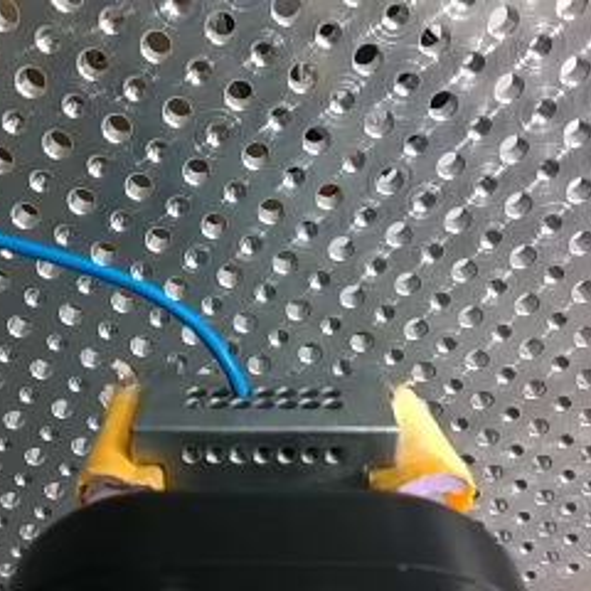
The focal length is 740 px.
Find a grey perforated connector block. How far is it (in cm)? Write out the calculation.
Position in the image: (296, 437)
Opposite edges: (133, 437), (396, 427)
Span in the image = √((396 - 133)² + (437 - 427)²) = 263 px
Actual span ≈ 4.0 cm
Distance = focal length × actual span / span in the image = 740 × 4.0 / 263 = 11.3 cm
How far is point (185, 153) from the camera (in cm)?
23.8
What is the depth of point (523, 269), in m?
0.262
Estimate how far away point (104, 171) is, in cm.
24.3
